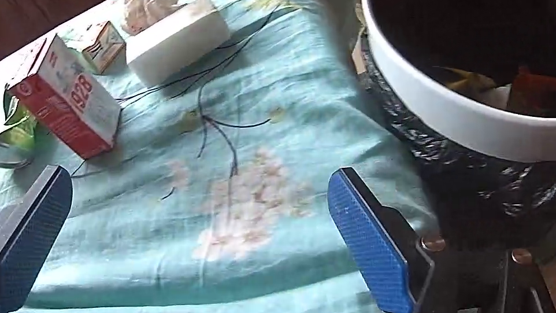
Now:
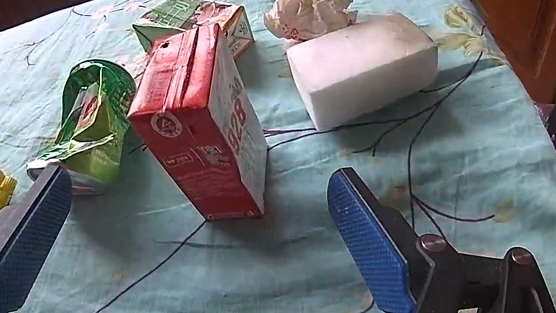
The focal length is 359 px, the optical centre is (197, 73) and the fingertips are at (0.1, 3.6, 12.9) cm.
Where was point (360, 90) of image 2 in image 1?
[167, 54]
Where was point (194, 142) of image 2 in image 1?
[42, 97]
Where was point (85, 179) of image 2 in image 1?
[12, 147]
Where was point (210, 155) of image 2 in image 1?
[57, 105]
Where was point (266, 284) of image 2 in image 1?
[111, 189]
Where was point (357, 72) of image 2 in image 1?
[158, 42]
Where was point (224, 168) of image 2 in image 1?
[67, 113]
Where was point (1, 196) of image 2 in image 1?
out of view
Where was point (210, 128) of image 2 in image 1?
[46, 87]
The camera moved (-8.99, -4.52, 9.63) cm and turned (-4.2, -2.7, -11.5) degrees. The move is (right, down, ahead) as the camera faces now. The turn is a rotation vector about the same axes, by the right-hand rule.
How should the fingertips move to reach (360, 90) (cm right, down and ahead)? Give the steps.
Match in image 1: (167, 54)
Lens distortion: too large to triangulate
Depth by eye ~ 16.8 cm
Right of the camera ~ 8.3 cm
Down from the camera ~ 0.9 cm
Offset = (right, down, depth) - fingertips = (8.3, 0.9, 16.8) - (0.1, 3.6, 12.9) = (8.2, -2.7, 3.9) cm
Between the fingers? no
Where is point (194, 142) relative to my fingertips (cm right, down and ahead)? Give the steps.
Match in image 1: (42, 97)
Lens distortion: too large to triangulate
Depth by eye ~ 13.0 cm
Right of the camera = (x - centre x) * depth / focal length = (194 - 197) * 13.0 / 359 = -0.1 cm
Down from the camera = (y - centre y) * depth / focal length = (142 - 73) * 13.0 / 359 = 2.5 cm
Offset = (right, down, depth) - fingertips = (-0.1, 2.5, 13.0) - (0.1, 3.6, 12.9) = (-0.2, -1.1, 0.1) cm
Between the fingers? maybe
